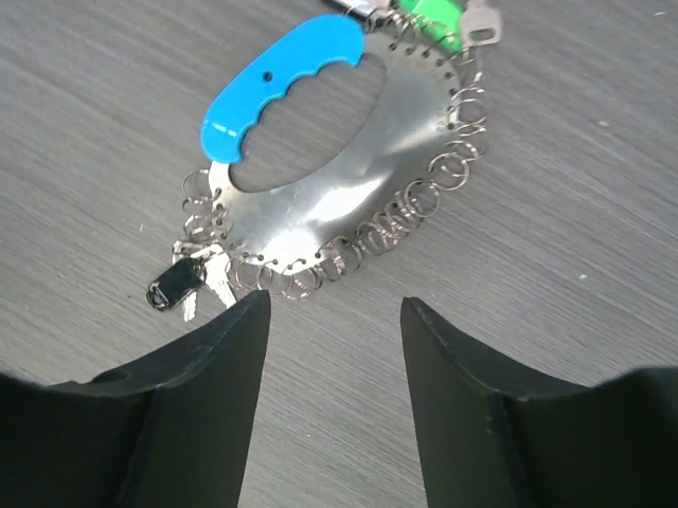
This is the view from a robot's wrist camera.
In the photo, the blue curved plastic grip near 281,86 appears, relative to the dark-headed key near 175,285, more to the right.
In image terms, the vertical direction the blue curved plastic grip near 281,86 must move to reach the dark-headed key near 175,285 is down.
